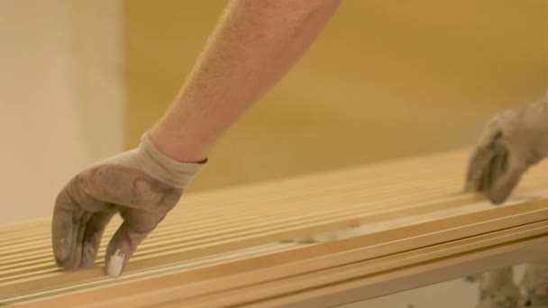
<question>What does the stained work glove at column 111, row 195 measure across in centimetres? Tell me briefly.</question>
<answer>The stained work glove at column 111, row 195: about 10.1 centimeters.</answer>
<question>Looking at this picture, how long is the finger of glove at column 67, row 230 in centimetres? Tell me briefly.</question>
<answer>About 8.9 centimeters.</answer>
